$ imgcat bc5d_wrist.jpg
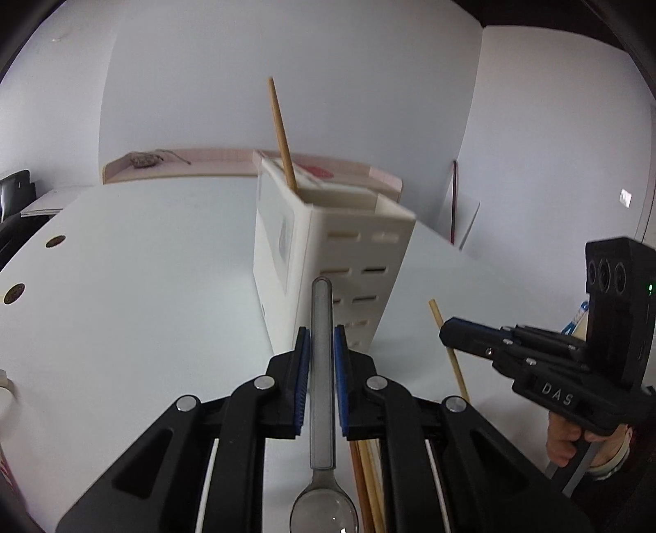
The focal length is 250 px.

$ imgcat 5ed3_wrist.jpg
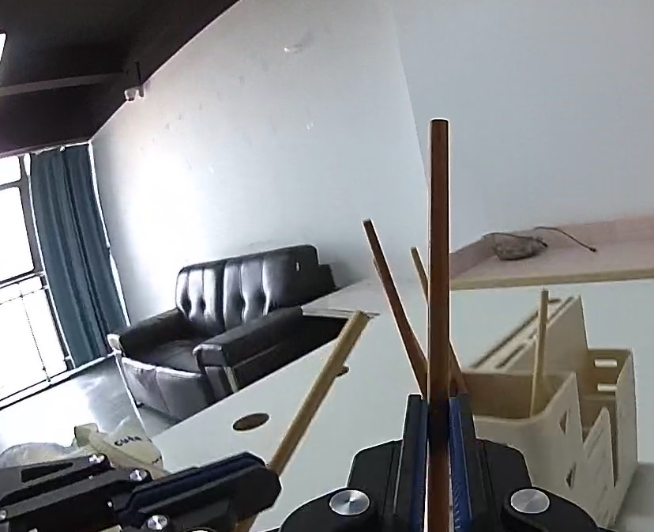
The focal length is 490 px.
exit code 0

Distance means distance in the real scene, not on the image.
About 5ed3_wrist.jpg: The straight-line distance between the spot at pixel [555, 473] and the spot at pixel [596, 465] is 6.8 cm.
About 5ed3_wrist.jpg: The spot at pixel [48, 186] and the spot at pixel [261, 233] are 308.0 cm apart.
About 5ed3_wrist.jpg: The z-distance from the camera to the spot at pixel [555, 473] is 19.1 cm.
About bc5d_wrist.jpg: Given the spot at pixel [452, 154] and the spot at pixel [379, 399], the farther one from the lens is the spot at pixel [452, 154].
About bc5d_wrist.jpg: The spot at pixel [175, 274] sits 31.9 cm from the camera.
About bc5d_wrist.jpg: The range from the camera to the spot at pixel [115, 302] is 24.0 cm.
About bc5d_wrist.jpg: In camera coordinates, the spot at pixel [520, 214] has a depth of 128.5 cm.
